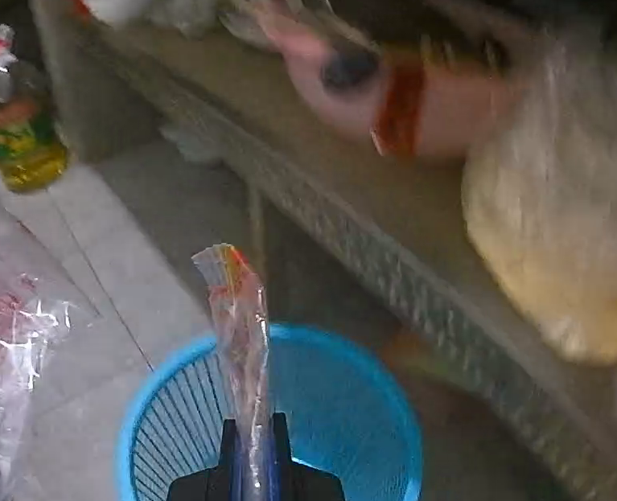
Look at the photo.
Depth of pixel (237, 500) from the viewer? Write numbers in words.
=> three inches
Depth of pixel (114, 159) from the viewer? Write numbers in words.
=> forty-one inches
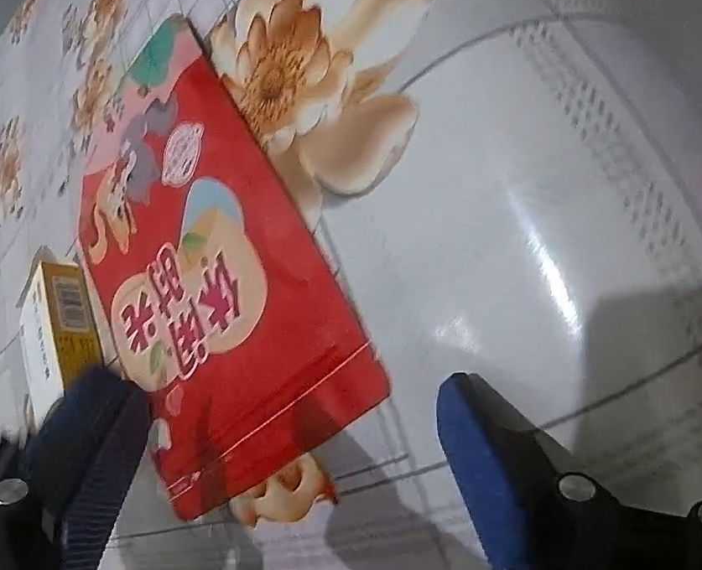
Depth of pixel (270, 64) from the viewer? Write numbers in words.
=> seven inches
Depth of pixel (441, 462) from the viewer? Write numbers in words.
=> five inches
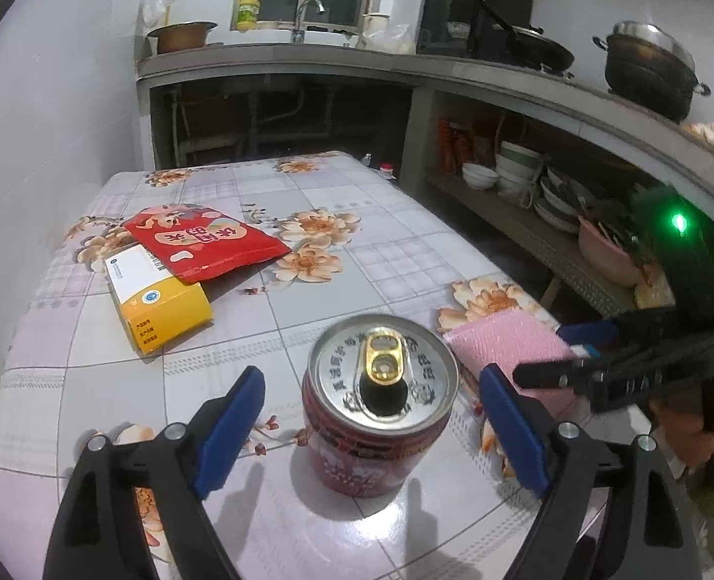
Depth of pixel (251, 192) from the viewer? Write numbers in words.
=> eighteen inches
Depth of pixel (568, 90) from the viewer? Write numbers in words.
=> seventeen inches
